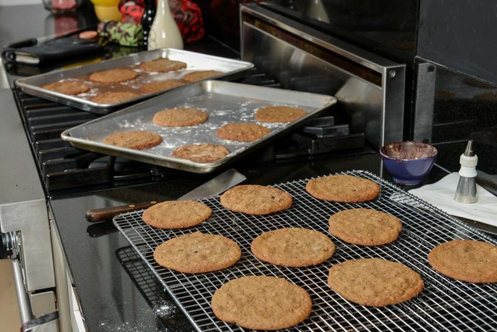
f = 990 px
Of the metal baking sheet near (206,101) and the cookie near (375,281), which one is farther from the camera? Probably the metal baking sheet.
Of the knife near (192,194) and the green patterned cloth near (121,33), which has the smaller depth? I'd say the knife.
How far is the blue ceramic bowl near (408,161) from me, looking through this camera in feet? Roughly 5.2 feet from the viewpoint.
Is the camera more than 2.1 feet away from the spot at (478,64)? Yes
What's the 3D distance the metal baking sheet near (206,101) to the green patterned cloth near (121,33) in feet? Just about 2.1 feet.
Estimate how far the knife near (192,194) lies from the blue ceramic bowl near (408,161) in the physical scene. (in feet) Estimated: 1.1 feet.
